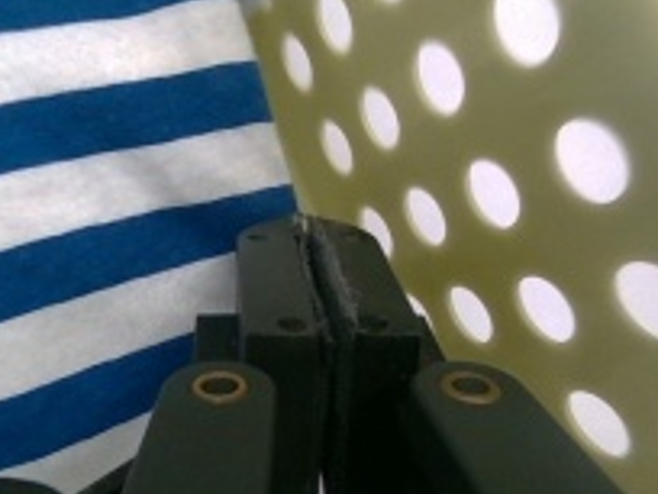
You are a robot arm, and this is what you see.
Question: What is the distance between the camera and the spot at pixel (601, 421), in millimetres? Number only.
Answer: 78

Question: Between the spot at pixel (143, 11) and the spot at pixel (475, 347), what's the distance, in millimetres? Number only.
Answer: 72

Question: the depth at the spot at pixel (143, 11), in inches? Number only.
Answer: 4.3

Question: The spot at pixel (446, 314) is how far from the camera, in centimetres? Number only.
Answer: 9.2

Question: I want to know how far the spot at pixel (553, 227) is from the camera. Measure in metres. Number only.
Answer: 0.081

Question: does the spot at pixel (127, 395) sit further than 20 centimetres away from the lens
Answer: nope

